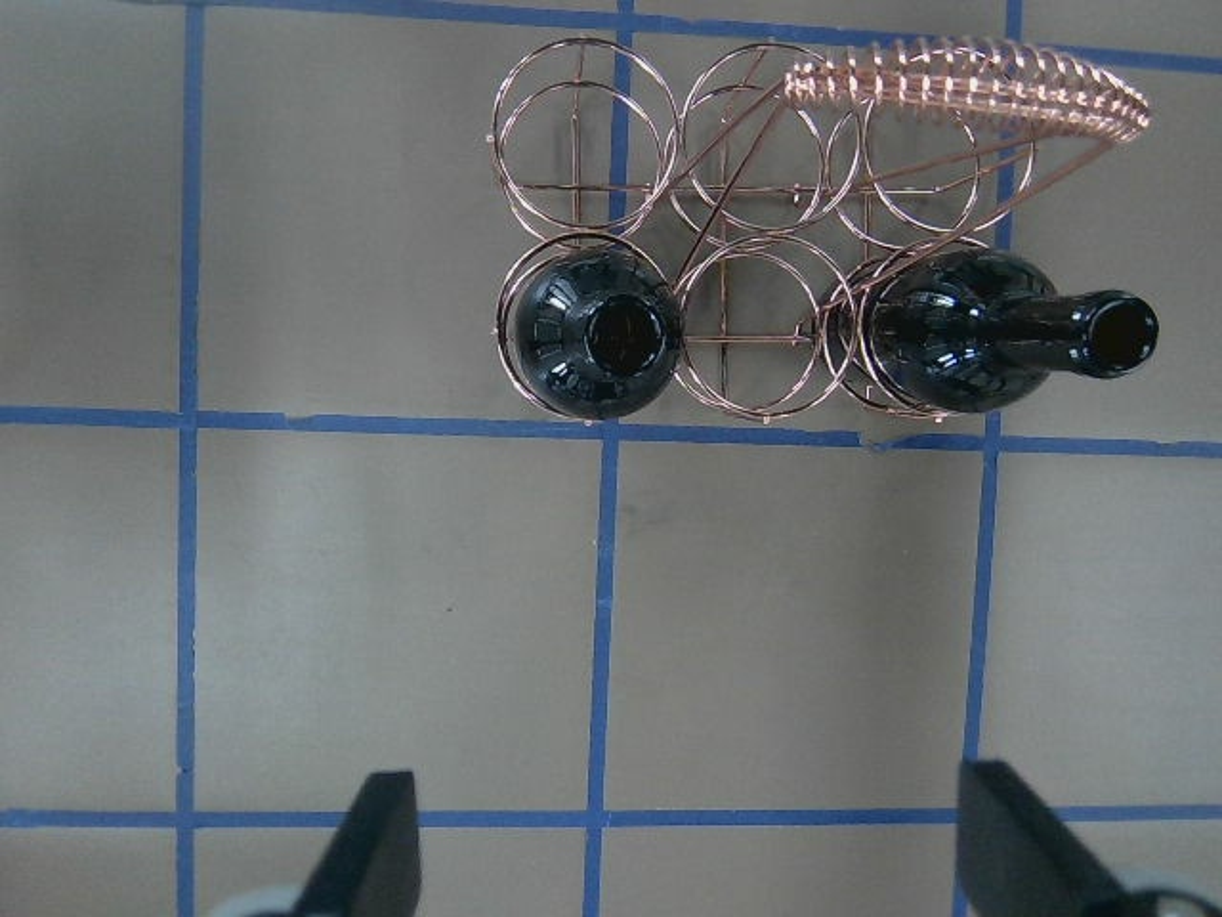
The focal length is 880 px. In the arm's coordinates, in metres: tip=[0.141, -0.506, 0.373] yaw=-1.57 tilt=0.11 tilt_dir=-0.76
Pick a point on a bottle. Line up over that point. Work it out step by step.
Bottle: at (969, 329)
Where the gripper would land: (592, 546)
Gap right in the image ≈ 0.147 m
Gap up in the image ≈ 0.106 m
Image right, in the arm's axes = (cos(yaw), sin(yaw)) = (cos(-1.57), sin(-1.57)) = (0.001, -1.000)
Image up, in the arm's axes = (-sin(yaw), cos(yaw)) = (1.000, 0.001)
Move = gap right × image right + gap up × image up = 0.147 × (0.001, -1.000) + 0.106 × (1.000, 0.001) = (0.106, -0.147) m
New position = tip + move = (0.141, -0.506) + (0.106, -0.147) = (0.247, -0.653) m
Distance to move = √(0.106² + (-0.147)²) = 0.181 m
Lined up to begin with (within 0.02 m)? 0.181 ≥ 0.02, so no
